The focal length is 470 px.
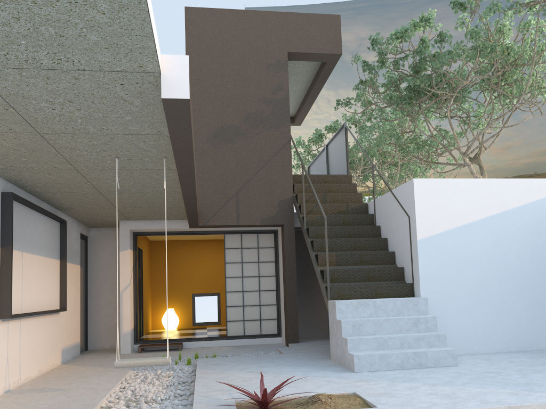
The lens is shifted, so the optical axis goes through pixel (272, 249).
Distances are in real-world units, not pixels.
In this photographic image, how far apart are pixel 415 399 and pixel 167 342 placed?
2.10 metres

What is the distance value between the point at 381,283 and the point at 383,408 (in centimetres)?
297

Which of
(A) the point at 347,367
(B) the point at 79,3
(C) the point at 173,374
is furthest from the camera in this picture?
(C) the point at 173,374

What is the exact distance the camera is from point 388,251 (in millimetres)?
6842

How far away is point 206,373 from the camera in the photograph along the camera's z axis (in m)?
5.20

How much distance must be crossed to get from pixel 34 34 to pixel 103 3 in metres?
0.46

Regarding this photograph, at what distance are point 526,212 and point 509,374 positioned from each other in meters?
2.62

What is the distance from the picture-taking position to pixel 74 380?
5360 millimetres

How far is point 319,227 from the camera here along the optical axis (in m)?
6.99

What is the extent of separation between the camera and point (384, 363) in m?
4.96

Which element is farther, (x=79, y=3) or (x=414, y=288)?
(x=414, y=288)

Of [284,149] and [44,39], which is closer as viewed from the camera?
[44,39]

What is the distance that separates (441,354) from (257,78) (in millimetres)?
5465

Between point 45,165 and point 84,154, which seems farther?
point 45,165

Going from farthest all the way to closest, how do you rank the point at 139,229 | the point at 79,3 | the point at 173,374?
the point at 139,229 > the point at 173,374 > the point at 79,3

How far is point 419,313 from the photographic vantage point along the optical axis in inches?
224

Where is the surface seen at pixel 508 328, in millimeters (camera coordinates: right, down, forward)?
(3015, 1022, 6015)

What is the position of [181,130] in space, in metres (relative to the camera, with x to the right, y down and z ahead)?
(-0.62, -0.80, 3.16)

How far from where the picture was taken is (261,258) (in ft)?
28.1

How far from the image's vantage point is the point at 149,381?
5280 mm

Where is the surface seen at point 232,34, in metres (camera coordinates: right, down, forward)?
(-0.69, -3.68, 8.07)

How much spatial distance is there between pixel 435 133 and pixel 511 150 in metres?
5.79

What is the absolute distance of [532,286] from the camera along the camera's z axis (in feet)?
20.1
